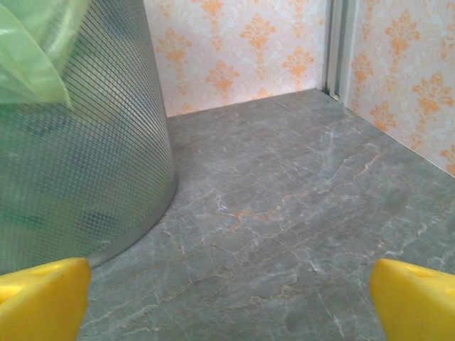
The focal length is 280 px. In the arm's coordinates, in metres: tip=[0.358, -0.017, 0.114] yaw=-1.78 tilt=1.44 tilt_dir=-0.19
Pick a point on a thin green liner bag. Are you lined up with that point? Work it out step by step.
Thin green liner bag: at (28, 64)
Going straight down, the gripper lands: below the picture
Error right in the picture ≈ -0.085 m
Error up in the picture ≈ 0.073 m
Picture right, in the arm's axes = (cos(yaw), sin(yaw)) = (cos(-1.78), sin(-1.78)) = (-0.208, -0.978)
Picture up, in the arm's axes = (-sin(yaw), cos(yaw)) = (0.978, -0.208)
Move = error right × picture right + error up × picture up = -0.085 × (-0.208, -0.978) + 0.073 × (0.978, -0.208) = (0.089, 0.068) m
Goal = tip + move = (0.358, -0.017) + (0.089, 0.068) = (0.447, 0.051) m
Length of the move = √(0.089² + 0.068²) = 0.112 m
Lined up (within 0.02 m)? 0.112 ≥ 0.02, so no
